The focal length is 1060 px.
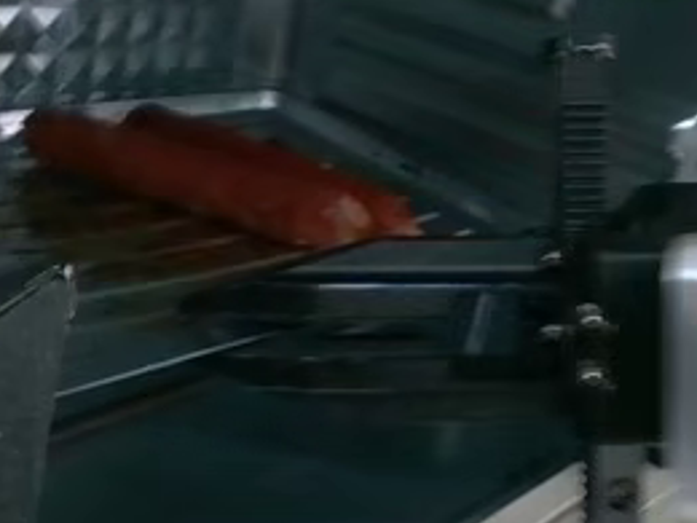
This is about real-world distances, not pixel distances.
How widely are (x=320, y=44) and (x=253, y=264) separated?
17.7 centimetres

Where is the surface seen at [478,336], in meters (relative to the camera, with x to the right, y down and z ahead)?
(0.027, 0.015, 0.219)

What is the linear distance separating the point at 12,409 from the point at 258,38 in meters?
0.41

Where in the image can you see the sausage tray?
(242,256)

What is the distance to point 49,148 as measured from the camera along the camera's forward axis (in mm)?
382

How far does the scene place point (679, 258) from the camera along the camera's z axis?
0.589 feet

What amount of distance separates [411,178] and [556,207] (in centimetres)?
22.6

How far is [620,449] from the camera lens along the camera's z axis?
0.631 ft

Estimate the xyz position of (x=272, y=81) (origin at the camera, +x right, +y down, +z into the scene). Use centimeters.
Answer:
(-3.5, -8.3, 48.5)

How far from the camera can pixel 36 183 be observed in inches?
14.62

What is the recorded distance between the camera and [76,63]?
425mm

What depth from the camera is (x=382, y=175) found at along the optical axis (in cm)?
44.0

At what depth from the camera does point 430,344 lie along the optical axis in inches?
8.81

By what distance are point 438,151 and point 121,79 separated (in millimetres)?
136

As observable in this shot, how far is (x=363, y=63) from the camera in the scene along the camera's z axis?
1.502 ft

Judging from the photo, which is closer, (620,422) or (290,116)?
(620,422)

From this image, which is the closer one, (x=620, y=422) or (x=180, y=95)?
(x=620, y=422)
